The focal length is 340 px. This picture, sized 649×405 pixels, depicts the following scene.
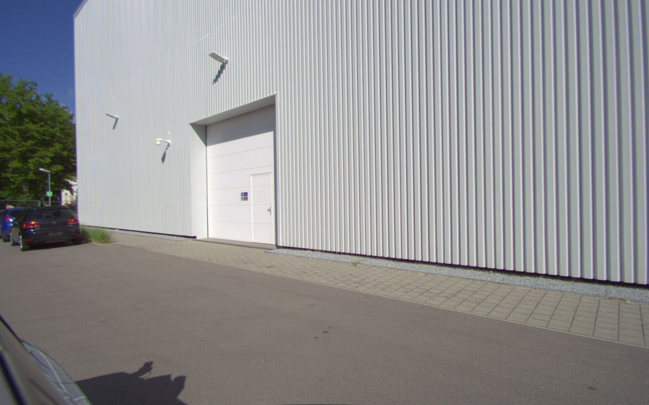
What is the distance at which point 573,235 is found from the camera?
5085 millimetres

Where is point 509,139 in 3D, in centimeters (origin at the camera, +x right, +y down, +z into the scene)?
(318, -101, 565)

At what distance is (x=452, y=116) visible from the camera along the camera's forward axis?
632cm

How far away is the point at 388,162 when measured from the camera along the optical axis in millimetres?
7177

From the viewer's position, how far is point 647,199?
4553 mm

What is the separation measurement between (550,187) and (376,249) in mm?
3384

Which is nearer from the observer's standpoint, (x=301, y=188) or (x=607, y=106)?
(x=607, y=106)

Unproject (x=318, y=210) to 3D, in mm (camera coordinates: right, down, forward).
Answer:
(-35, 214, 8557)

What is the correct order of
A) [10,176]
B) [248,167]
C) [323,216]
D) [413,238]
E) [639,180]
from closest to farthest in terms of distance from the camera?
[639,180], [413,238], [323,216], [248,167], [10,176]

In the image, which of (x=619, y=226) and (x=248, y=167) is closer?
(x=619, y=226)

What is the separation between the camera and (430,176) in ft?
21.7

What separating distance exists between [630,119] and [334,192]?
5.35 m

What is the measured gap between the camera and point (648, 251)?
4.54 meters

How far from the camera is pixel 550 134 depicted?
5.31 metres

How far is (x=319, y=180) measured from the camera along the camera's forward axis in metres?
8.50

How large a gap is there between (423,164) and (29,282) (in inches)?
327

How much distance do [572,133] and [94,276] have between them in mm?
9152

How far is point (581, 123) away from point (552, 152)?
53 cm

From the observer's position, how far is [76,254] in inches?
410

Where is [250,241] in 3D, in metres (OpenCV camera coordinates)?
(-2.34, 1.33, 11.49)

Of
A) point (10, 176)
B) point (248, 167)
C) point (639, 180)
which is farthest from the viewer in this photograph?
point (10, 176)

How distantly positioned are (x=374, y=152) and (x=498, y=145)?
8.19ft

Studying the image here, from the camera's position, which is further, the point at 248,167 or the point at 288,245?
the point at 248,167
